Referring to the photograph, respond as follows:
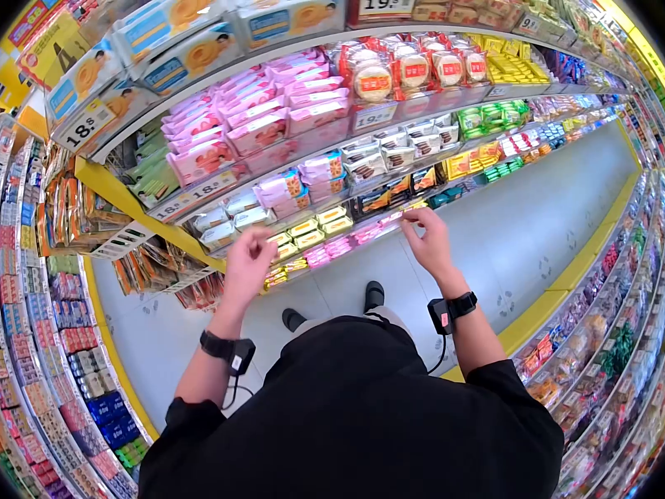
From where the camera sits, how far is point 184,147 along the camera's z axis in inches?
14.37

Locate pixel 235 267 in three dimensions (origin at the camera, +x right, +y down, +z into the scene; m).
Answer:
(-0.159, 0.028, 0.397)

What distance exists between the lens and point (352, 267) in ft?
5.34

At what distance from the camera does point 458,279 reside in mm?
431

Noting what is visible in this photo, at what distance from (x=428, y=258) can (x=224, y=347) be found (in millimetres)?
388

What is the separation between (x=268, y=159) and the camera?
17.51 inches

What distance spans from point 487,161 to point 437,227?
88.9 centimetres

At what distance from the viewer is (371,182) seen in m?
0.70

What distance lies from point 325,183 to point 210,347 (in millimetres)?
462

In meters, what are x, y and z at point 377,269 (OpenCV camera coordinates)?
(0.289, 0.128, 1.629)

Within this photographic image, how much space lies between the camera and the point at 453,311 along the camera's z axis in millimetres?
426

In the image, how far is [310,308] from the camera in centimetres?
154.6

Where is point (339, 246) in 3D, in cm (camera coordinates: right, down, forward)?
(3.0, -1.5, 115.6)

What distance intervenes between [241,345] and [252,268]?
0.13 metres

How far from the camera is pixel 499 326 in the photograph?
64.35 inches

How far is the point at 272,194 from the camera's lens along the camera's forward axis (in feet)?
1.93

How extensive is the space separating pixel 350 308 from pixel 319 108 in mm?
1351

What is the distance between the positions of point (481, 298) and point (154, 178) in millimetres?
2086
